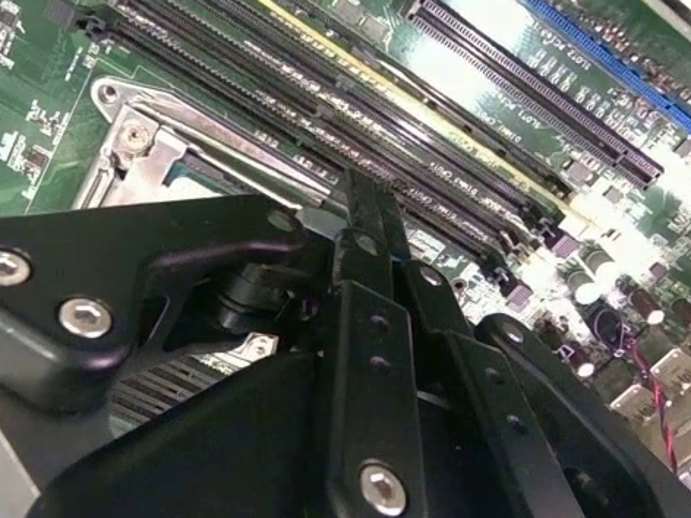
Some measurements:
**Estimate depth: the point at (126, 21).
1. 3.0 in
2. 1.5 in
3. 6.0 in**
3

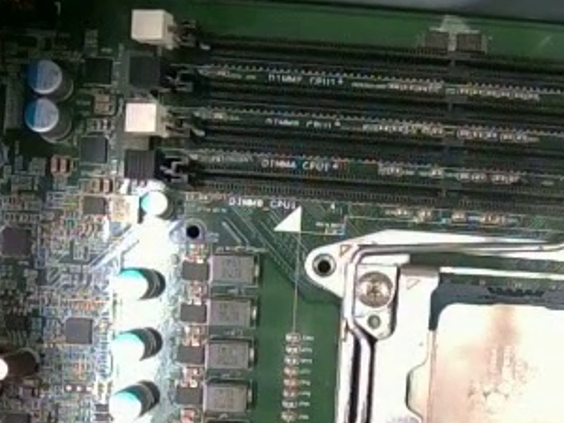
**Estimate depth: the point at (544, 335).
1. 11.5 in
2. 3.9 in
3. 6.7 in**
3

